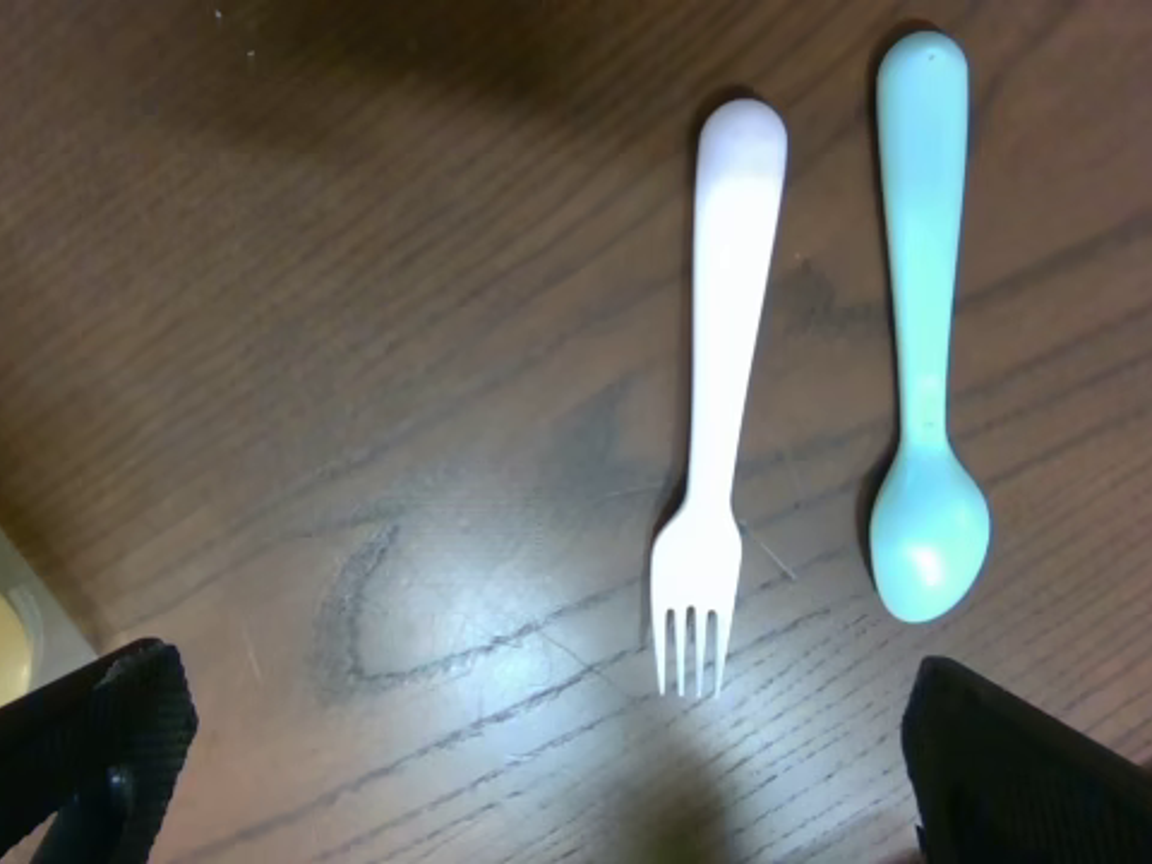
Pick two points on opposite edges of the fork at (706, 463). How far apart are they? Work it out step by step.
Physical span ~ 16.6 cm
Opposite edges: (680, 692), (748, 98)
Span in the image = sqrt((748 - 680)**2 + (692 - 98)**2) = 598 px
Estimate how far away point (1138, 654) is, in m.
0.234
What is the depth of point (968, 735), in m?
0.079
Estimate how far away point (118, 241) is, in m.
0.200
